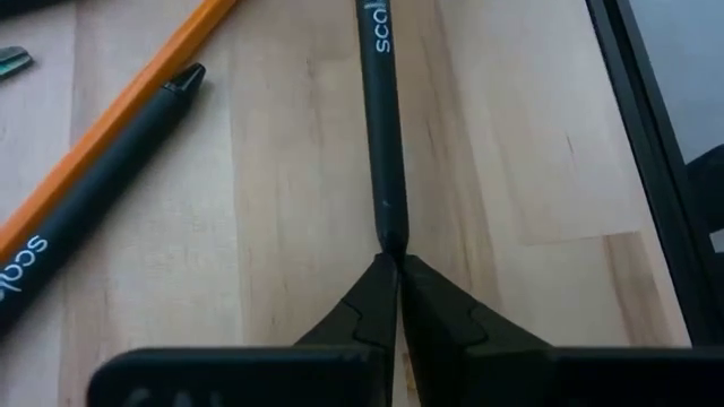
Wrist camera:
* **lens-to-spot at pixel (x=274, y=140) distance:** 11 centimeters
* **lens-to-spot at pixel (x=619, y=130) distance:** 13 centimeters
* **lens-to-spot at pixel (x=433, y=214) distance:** 12 centimeters
